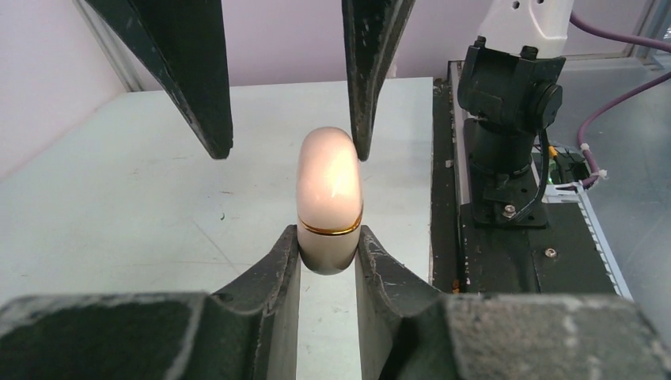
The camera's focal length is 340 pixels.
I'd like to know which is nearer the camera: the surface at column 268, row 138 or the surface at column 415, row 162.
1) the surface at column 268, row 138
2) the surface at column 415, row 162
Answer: 2
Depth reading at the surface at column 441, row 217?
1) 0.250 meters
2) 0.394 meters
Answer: 2
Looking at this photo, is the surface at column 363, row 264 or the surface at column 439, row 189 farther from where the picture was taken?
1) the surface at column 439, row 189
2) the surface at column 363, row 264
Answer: 1
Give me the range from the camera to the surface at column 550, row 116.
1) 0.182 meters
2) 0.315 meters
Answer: 2
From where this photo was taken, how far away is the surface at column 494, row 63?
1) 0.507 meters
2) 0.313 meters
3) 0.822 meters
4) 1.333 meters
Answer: 2
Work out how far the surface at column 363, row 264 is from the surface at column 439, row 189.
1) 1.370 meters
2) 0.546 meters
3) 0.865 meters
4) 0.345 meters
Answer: 4
